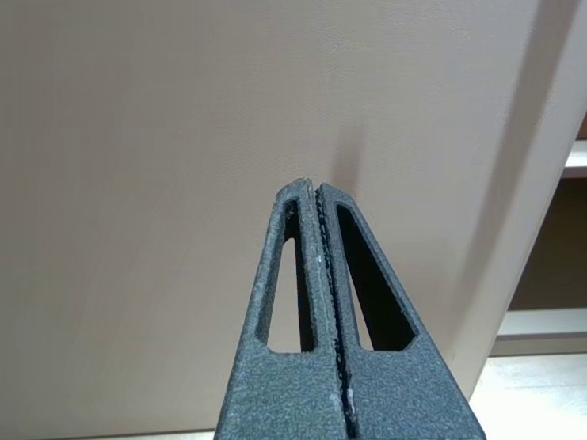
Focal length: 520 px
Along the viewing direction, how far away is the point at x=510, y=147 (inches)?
Along the camera's viewing axis, the point at x=510, y=147 is 20.4 in out.
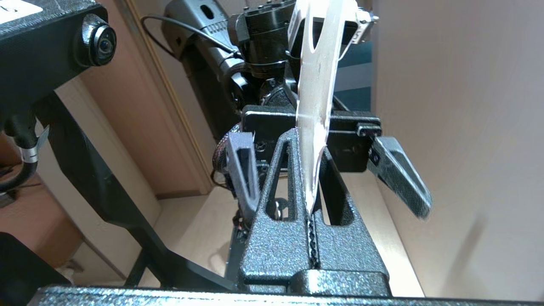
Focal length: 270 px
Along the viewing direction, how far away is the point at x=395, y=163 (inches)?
Along the camera's viewing axis, the point at x=395, y=163 is 7.5 in out.
